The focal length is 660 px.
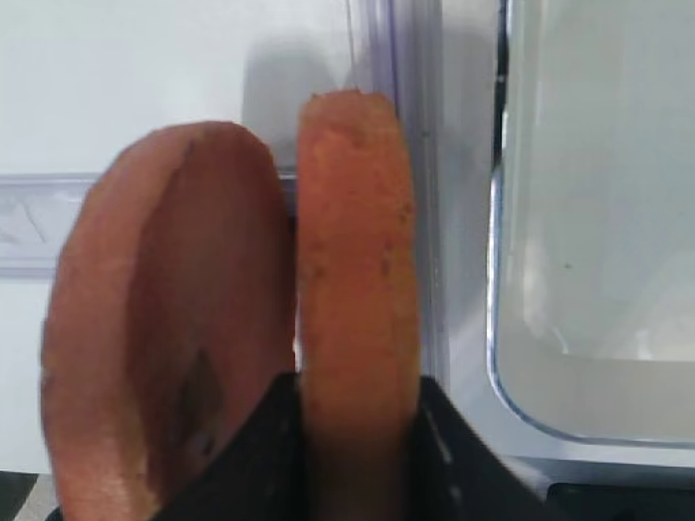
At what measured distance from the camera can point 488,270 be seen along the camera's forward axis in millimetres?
184

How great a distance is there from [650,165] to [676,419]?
7.0 cm

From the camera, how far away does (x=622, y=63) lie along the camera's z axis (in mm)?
154

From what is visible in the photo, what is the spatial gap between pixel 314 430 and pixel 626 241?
4.60 inches

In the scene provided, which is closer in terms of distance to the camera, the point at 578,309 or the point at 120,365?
the point at 120,365

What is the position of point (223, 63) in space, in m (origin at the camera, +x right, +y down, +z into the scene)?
(-0.031, -0.050, 0.169)

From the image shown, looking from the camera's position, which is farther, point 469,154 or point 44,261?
point 44,261

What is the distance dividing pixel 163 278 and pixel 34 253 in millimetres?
122

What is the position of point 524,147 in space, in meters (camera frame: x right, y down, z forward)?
(0.045, -0.029, 0.168)

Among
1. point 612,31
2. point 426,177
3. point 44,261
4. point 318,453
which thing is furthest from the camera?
point 44,261

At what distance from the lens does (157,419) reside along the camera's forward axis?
0.106m

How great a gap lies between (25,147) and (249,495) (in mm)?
150

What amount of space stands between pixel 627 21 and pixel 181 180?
10.5 centimetres

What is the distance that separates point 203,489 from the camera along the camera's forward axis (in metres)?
0.081

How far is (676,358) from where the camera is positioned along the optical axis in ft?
0.637

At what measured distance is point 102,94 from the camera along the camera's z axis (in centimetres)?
17.8

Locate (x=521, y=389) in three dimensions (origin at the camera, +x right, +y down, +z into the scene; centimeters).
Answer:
(5.0, 3.7, 19.3)

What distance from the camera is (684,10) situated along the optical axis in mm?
146

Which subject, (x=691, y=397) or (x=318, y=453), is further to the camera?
(x=691, y=397)

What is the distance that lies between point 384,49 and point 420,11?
1.2 cm

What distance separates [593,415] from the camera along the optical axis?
186mm

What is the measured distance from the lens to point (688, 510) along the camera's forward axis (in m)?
0.467

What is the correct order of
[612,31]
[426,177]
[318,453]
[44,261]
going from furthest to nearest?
[44,261], [426,177], [612,31], [318,453]
